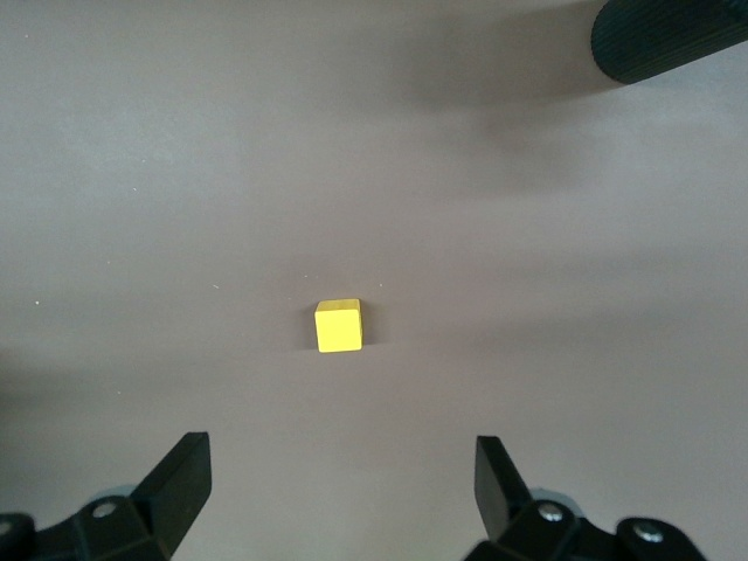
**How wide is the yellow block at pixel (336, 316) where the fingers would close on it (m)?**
0.051 m

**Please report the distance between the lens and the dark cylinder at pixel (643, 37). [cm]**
40.4 cm

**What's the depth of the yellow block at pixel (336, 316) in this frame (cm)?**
50.5 cm

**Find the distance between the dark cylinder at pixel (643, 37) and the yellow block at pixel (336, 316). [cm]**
39.8 cm

